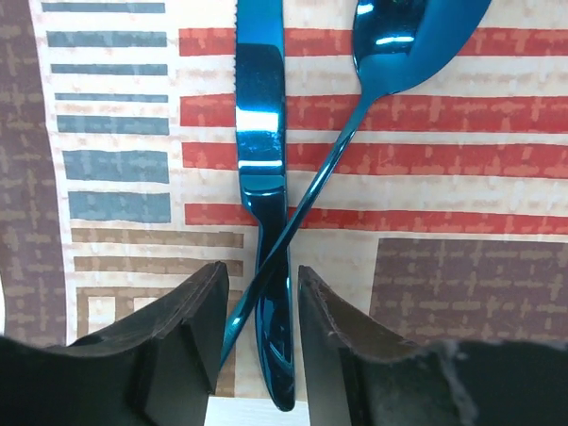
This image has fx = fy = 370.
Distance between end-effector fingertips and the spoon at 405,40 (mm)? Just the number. 103
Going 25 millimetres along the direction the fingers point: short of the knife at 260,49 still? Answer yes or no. Yes.
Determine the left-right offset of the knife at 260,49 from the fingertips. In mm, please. right: 2
